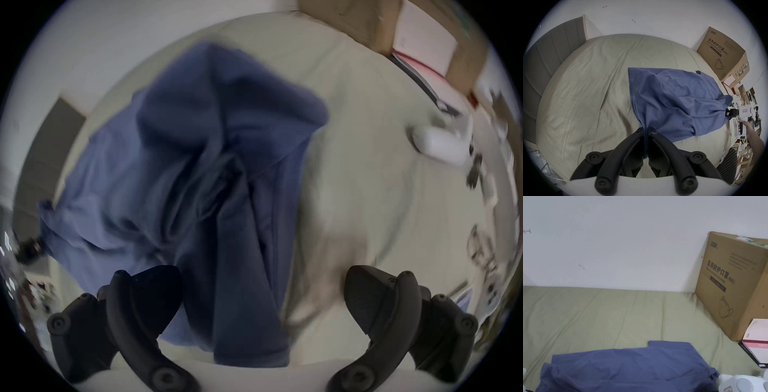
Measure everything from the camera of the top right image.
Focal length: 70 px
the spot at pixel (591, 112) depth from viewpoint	16.8 centimetres
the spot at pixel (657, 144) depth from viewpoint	6.6 centimetres
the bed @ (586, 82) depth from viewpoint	21.3 centimetres
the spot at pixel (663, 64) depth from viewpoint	32.8 centimetres
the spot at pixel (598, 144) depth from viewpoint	13.4 centimetres
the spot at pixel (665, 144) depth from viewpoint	6.4 centimetres
